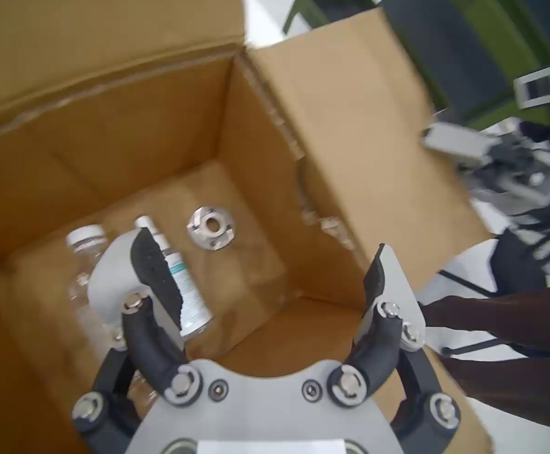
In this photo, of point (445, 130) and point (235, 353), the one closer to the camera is point (445, 130).
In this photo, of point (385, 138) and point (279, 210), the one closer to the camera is point (385, 138).
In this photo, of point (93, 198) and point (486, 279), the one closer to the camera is point (93, 198).
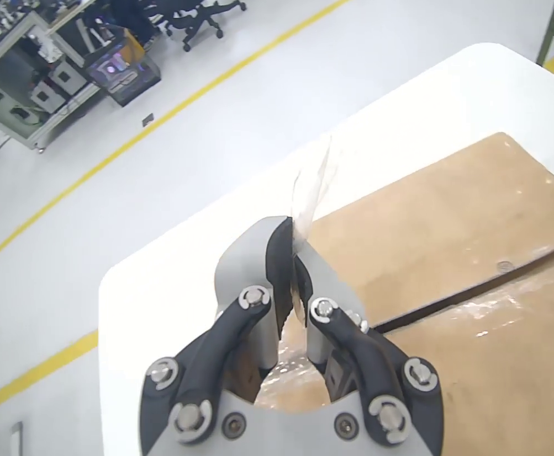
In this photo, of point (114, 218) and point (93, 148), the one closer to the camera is point (114, 218).
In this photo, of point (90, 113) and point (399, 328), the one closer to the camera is point (399, 328).
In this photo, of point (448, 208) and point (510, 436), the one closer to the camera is point (510, 436).
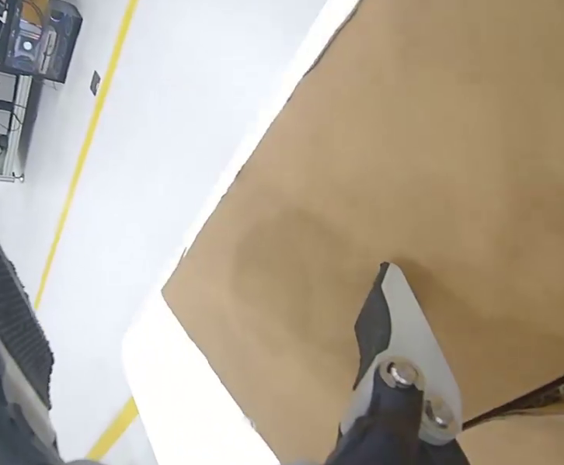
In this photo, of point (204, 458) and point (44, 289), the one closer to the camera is point (204, 458).
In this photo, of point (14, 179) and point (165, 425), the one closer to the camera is point (165, 425).
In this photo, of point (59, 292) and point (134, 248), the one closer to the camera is point (134, 248).
